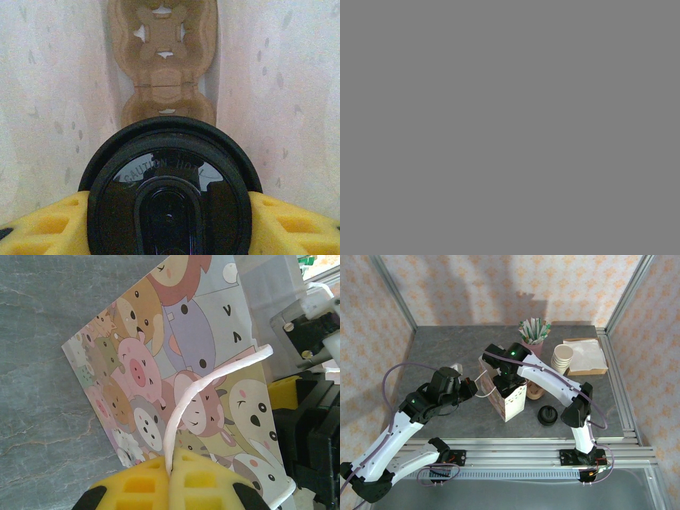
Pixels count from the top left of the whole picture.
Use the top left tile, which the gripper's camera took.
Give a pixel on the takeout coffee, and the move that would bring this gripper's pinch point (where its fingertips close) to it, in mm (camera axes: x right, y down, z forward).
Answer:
(168,175), offset (-2, -15, -7)

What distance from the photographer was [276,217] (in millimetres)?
69

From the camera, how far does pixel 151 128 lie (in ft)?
0.330

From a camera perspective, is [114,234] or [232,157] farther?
[232,157]

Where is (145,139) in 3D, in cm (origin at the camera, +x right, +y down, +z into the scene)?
(-1.1, 0.6, 8.5)

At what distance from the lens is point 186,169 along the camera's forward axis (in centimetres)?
8.6

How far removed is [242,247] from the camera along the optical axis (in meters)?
0.083

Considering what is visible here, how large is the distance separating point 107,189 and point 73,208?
0.014 meters

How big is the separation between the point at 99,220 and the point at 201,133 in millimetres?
58

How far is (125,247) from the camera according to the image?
3.17 inches

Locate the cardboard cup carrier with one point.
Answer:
(162, 79)

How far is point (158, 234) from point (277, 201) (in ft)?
0.165

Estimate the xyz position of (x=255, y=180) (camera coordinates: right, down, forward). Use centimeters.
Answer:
(4.1, 2.7, 10.1)

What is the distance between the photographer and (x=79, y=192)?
0.089 metres

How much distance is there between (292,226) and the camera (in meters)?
0.063

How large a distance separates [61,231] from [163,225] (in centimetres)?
4.1

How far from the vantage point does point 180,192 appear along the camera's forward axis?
87 mm
